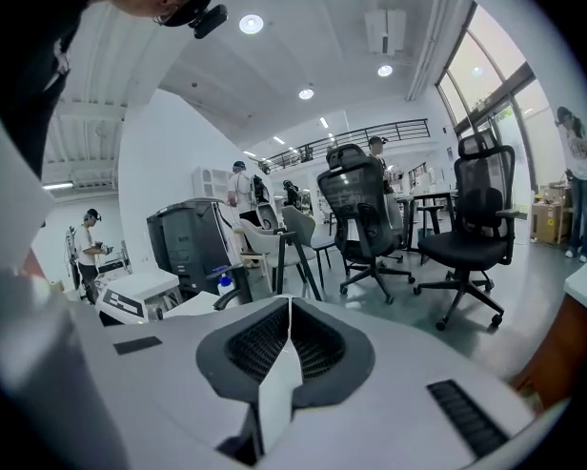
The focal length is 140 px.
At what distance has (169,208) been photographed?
3.517 ft

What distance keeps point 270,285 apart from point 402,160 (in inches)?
244.31

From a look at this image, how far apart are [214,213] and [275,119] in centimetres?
631.9

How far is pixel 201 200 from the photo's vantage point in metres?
1.27

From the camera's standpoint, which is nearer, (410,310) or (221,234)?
(410,310)

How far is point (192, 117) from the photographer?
89.07 inches

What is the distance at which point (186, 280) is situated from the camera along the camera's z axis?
4.019ft

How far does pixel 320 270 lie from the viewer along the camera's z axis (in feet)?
4.44

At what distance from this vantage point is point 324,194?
112.7cm

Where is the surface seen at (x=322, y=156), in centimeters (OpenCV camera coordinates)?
(122.2, -324.1, 547.5)

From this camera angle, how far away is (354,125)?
469.9 centimetres

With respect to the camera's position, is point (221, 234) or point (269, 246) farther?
point (221, 234)

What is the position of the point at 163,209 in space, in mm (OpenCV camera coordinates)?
(-1232, -234, 1072)

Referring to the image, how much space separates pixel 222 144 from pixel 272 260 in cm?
365.2

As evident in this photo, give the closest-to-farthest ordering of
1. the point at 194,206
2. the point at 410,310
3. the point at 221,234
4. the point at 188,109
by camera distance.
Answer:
the point at 410,310 < the point at 194,206 < the point at 221,234 < the point at 188,109

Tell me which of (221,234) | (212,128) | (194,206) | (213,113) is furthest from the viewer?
(213,113)

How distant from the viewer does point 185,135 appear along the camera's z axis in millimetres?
2145

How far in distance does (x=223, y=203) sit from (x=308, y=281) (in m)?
1.30

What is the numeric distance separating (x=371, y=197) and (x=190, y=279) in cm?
169.9

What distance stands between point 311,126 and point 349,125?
1674mm

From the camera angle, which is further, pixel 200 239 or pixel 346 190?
pixel 200 239

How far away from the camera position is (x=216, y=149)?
9.559 feet

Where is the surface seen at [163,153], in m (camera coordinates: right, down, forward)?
(-2.267, -1.412, 1.762)
